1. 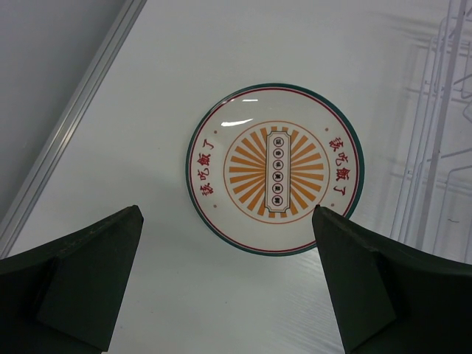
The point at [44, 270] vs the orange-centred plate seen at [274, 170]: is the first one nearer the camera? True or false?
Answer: true
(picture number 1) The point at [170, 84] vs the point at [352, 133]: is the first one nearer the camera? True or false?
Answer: false
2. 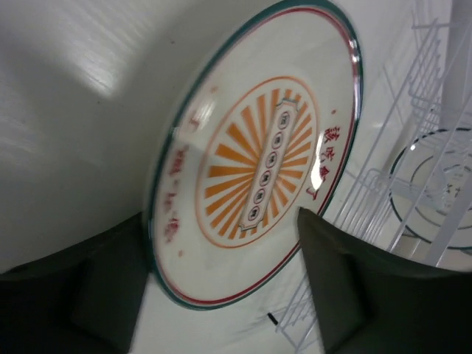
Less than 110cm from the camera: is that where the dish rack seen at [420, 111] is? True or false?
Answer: true
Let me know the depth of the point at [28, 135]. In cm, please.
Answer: 9.9cm
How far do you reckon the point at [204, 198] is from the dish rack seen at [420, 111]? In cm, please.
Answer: 45.7cm
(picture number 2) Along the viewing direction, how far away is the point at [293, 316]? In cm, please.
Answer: 41.7cm
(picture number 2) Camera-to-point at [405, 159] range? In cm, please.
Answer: 46.3cm
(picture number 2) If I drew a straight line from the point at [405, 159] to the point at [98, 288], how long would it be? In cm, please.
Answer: 49.3cm
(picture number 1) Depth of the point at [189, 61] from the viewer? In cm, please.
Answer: 39.0cm
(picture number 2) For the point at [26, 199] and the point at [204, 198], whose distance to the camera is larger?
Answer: the point at [204, 198]
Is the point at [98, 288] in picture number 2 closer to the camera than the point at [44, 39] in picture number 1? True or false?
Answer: true
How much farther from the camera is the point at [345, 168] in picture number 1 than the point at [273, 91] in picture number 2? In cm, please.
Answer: 15.4cm
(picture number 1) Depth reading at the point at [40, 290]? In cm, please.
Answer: 7.5cm
